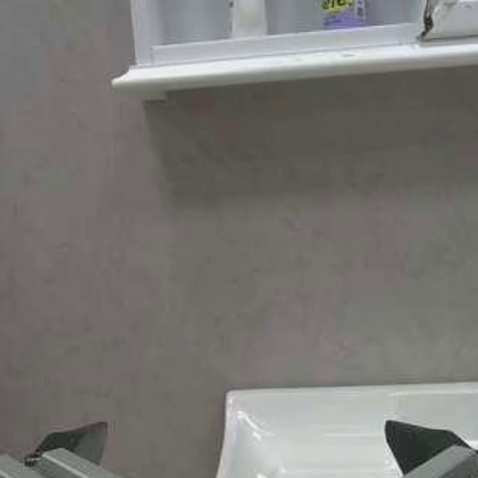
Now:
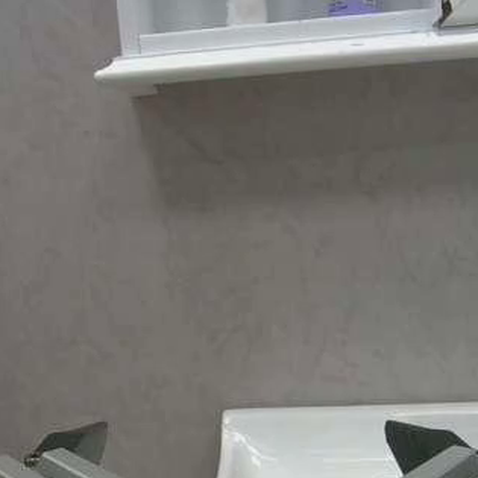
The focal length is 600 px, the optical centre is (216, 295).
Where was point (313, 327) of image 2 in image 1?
[310, 314]
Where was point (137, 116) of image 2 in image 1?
[148, 120]
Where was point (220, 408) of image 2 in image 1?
[225, 389]
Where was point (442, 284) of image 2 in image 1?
[428, 274]
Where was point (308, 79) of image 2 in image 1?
[305, 85]
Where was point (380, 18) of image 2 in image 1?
[369, 32]
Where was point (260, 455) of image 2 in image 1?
[261, 431]
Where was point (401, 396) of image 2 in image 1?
[392, 378]
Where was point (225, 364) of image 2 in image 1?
[228, 349]
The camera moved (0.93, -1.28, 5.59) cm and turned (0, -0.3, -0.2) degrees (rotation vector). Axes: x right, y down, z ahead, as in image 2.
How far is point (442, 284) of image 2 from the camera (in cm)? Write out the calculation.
In image 1: (428, 274)
Lens distortion: small
Corrected for the turn = (428, 274) rotated by (0, 0.3, 0.2) degrees = (432, 275)
Disparity in x = 432 - 442 = -10 px
Pixels from centre = 432 - 216 = 216 px
Depth = (focal length * move right - pixels from centre * move ahead) / disparity = (600 * 0.93 - 216 * 5.59) / (-10) = (558 - 1207.44) / (-10) = -649.44 / (-10) = 64.9 cm
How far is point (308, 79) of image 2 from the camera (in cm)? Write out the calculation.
In image 1: (305, 85)
Lens distortion: small
Corrected for the turn = (305, 85) rotated by (0, 0.3, 0.2) degrees = (309, 85)
Disparity in y = 85 - 79 = 6 px, too small to triangulate
Depth: about 62.5 cm
